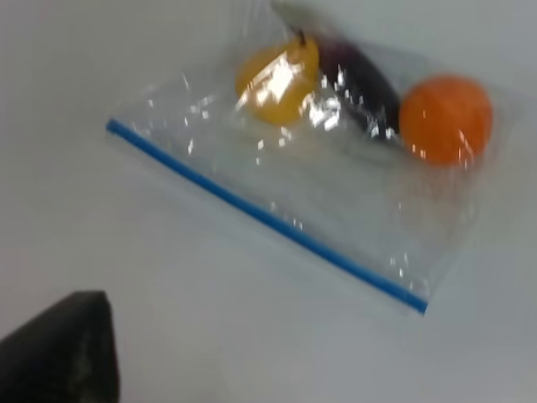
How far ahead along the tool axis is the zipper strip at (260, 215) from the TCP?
37.9 cm.
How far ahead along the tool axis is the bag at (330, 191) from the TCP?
40.7 cm.
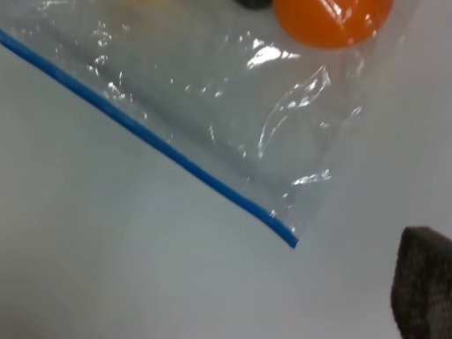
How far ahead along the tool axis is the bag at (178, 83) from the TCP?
29.7 cm.
